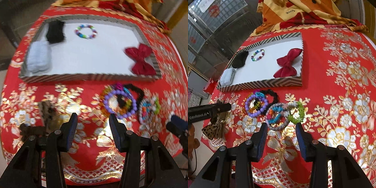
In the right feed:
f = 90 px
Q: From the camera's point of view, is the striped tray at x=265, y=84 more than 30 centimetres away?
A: no
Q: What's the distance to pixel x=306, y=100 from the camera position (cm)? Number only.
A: 18.6
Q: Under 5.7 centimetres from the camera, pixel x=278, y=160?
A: no
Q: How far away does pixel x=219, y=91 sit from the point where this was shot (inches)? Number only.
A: 13.2
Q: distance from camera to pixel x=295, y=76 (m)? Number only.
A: 0.175
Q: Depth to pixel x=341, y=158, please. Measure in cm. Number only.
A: 4.8
